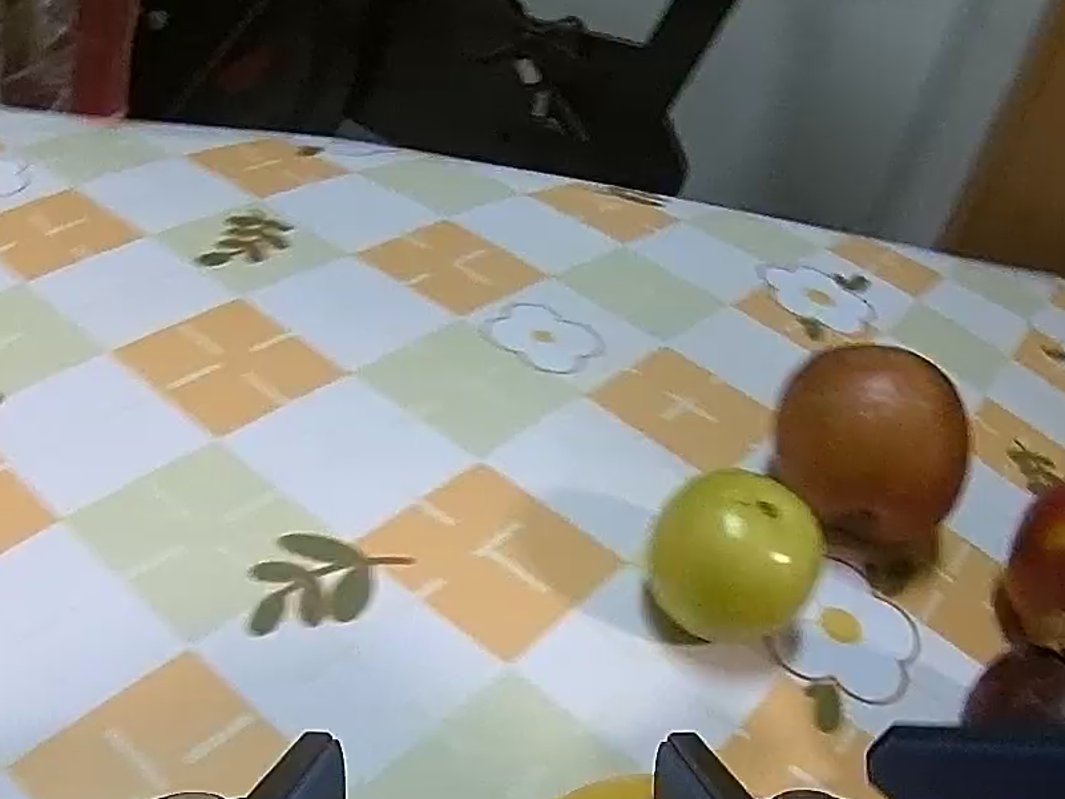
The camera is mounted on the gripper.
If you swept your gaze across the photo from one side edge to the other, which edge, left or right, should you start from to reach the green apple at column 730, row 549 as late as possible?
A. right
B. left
B
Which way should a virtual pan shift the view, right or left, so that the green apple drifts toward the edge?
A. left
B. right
A
